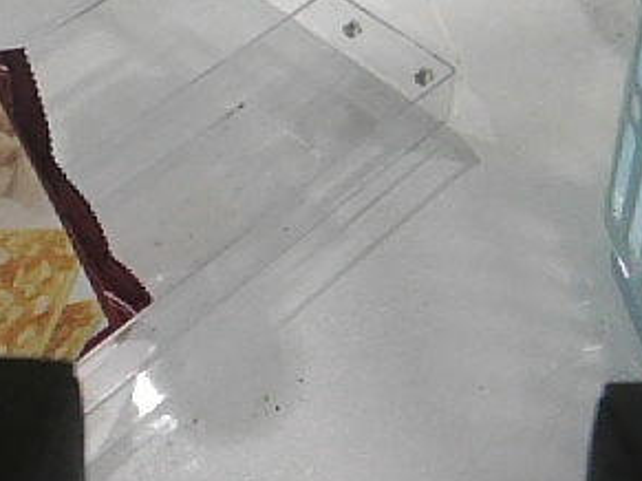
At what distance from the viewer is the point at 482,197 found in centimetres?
46.7

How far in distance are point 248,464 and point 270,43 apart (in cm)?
22.0

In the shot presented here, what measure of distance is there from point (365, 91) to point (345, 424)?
0.563 ft

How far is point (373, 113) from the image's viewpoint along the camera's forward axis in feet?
1.632

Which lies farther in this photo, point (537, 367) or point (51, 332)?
point (537, 367)

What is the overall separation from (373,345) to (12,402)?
1.061 ft

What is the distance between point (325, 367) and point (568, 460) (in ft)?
0.315

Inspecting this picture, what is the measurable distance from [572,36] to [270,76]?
0.492 feet

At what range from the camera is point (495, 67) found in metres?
0.514

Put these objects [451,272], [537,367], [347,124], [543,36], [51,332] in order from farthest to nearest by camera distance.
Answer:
[543,36]
[347,124]
[451,272]
[537,367]
[51,332]

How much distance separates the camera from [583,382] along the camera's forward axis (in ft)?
1.355

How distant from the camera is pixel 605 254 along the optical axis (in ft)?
1.469

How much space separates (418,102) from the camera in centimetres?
49.9

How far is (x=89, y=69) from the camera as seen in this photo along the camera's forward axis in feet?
1.693

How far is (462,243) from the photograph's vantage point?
1.483 ft

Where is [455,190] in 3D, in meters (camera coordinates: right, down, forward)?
(0.059, -0.022, 0.470)

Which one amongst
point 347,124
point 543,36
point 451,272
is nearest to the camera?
point 451,272

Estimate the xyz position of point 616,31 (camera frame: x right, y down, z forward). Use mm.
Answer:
(146, -103, 527)

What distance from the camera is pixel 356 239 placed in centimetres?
45.4

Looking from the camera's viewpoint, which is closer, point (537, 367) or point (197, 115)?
point (537, 367)

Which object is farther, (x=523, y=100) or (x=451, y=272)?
(x=523, y=100)

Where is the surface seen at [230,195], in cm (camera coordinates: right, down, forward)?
(-3.9, -2.0, 46.9)

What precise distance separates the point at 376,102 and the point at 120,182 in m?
0.123
